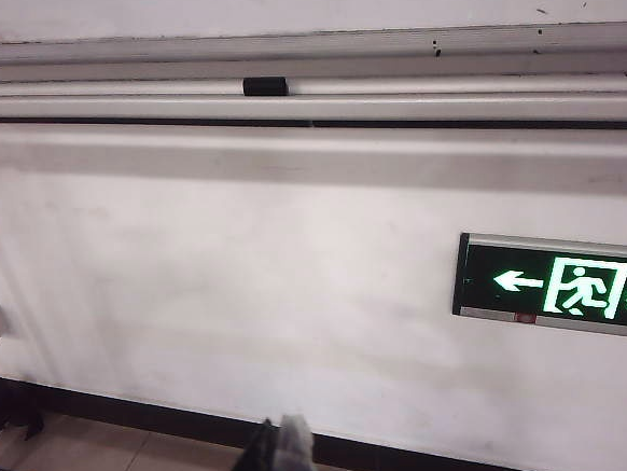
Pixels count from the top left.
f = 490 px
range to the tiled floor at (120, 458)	128.6 cm
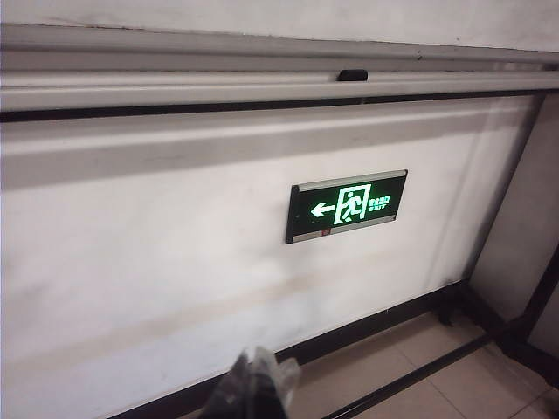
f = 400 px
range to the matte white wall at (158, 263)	85.0 cm
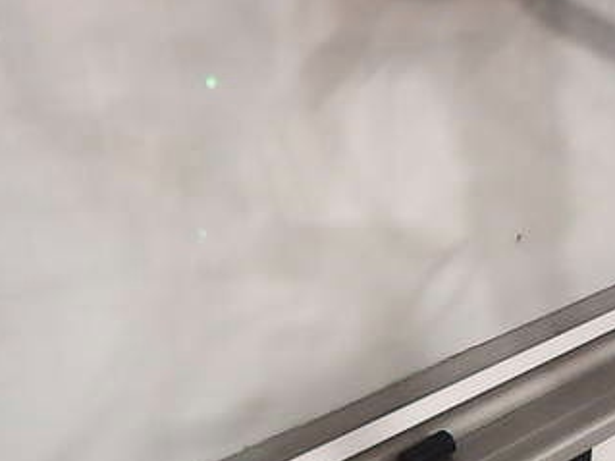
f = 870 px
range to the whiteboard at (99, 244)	35.8 cm
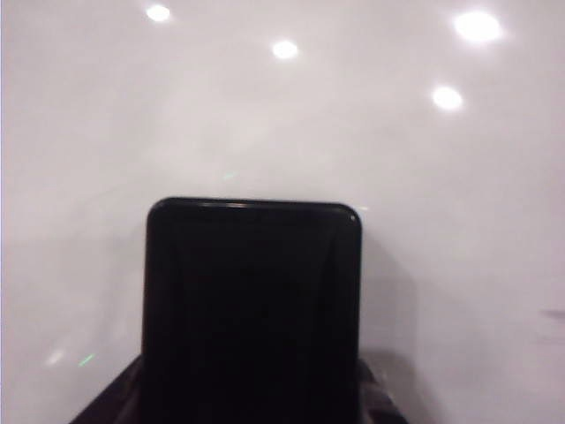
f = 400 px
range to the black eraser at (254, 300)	9.5 cm
